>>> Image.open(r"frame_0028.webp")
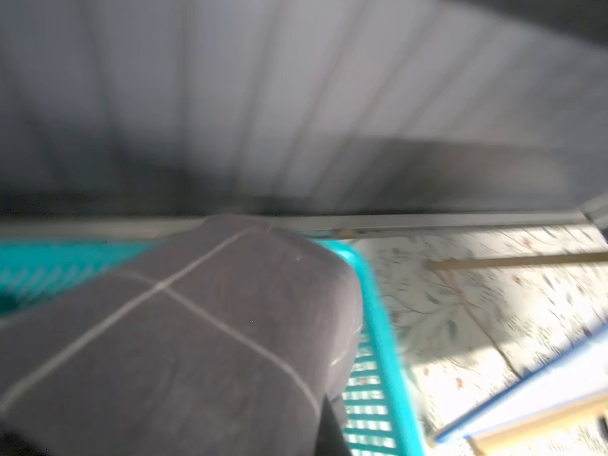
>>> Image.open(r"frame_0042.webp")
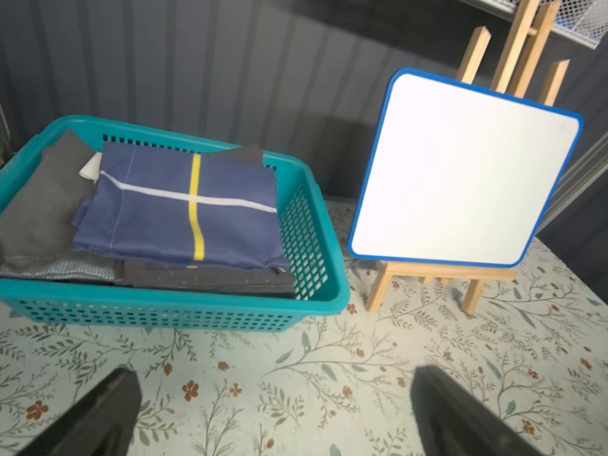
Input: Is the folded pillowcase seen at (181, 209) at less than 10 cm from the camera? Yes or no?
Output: no
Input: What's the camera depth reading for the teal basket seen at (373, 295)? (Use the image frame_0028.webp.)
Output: Somewhere near 27 cm.
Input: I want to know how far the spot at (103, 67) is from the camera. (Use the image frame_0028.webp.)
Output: Maybe 18 cm.
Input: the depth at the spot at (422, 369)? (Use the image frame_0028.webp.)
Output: About 38 cm.
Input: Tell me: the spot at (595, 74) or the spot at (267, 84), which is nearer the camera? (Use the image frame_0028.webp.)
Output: The spot at (267, 84) is nearer the lens.
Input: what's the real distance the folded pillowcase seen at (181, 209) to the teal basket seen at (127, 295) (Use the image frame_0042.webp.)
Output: approx 11 cm
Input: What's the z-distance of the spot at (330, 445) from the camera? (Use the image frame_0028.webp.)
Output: Roughly 6 cm from the viewpoint.
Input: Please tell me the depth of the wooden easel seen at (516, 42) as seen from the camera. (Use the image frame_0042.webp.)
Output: Somewhere near 35 cm.
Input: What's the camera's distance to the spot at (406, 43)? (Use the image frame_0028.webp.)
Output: Its depth is about 23 cm.
